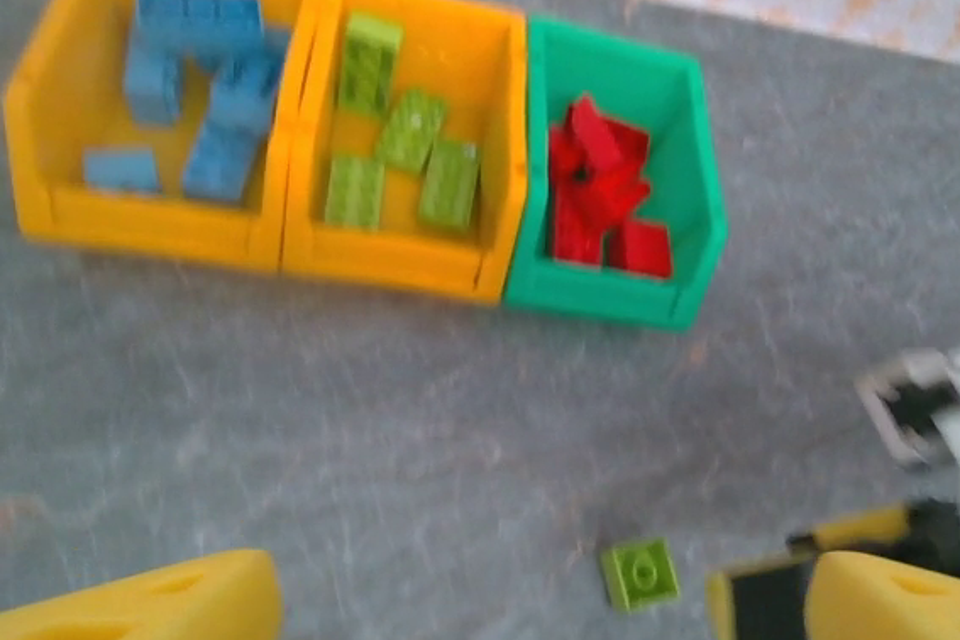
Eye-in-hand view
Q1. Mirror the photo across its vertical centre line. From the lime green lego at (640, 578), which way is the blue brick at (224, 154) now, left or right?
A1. right

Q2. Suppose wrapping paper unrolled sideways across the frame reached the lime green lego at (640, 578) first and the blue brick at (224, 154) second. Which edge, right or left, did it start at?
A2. right

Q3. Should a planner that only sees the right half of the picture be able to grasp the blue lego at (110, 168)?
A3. no

